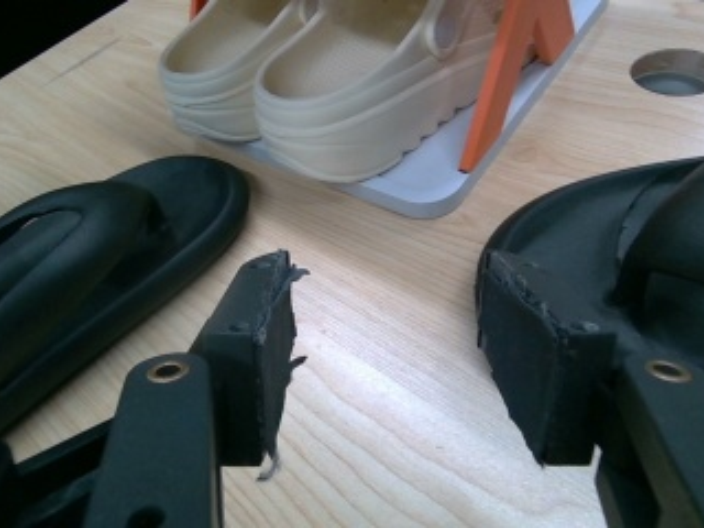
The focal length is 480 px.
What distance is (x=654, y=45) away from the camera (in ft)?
1.011

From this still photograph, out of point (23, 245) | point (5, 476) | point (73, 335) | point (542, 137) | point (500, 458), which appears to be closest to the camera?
point (5, 476)

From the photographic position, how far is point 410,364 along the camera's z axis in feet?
0.685

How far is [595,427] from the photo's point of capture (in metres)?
0.073

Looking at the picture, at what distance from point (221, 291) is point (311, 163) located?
83 millimetres

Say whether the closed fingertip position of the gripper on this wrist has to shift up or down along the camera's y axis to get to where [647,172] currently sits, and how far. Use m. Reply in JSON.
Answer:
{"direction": "up", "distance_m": 0.048}

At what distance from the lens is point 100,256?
21.7 cm

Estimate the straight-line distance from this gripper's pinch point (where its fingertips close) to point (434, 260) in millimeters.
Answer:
132

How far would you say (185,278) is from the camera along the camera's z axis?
0.828 ft

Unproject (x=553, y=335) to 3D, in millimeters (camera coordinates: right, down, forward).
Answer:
(31, 11, 73)

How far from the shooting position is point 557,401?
0.242ft

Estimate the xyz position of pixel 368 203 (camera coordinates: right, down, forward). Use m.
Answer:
(0.009, -0.034, 0.273)

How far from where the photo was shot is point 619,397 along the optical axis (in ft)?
0.225

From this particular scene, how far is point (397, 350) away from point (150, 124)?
0.279 metres

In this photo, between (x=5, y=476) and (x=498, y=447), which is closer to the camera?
(x=5, y=476)

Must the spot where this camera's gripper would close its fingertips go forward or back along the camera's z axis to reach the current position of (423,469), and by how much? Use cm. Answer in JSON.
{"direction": "forward", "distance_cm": 7.0}

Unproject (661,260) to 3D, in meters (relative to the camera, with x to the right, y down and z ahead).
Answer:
(0.105, -0.001, 0.163)

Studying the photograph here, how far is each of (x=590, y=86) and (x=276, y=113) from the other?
19.7cm

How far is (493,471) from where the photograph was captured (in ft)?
0.580

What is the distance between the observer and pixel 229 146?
0.328 meters

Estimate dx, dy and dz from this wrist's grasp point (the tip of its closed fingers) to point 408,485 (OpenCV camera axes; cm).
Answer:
(1.3, 7.7, 6.8)

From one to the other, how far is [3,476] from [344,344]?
17.2 cm

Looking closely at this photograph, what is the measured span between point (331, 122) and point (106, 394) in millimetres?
173

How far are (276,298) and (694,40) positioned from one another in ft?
1.151

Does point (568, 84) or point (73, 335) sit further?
point (568, 84)

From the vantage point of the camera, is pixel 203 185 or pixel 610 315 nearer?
pixel 610 315

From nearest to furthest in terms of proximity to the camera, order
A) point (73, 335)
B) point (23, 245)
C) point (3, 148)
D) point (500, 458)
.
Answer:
point (500, 458) < point (73, 335) < point (23, 245) < point (3, 148)
